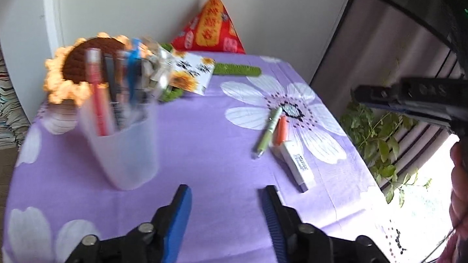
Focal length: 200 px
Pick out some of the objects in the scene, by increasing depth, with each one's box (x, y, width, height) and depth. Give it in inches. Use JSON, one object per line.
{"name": "red pen", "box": [86, 48, 21, 88], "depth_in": 5.5}
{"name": "translucent plastic cup", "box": [79, 99, 80, 91], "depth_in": 6.5}
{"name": "white tube", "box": [280, 141, 36, 51], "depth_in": 9.8}
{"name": "green pen", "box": [255, 106, 28, 52], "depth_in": 11.4}
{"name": "orange marker", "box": [274, 115, 14, 31], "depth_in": 12.0}
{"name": "sunflower print card", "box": [169, 50, 46, 45], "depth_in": 13.0}
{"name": "green leafy plant", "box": [340, 101, 78, 105], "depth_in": 20.4}

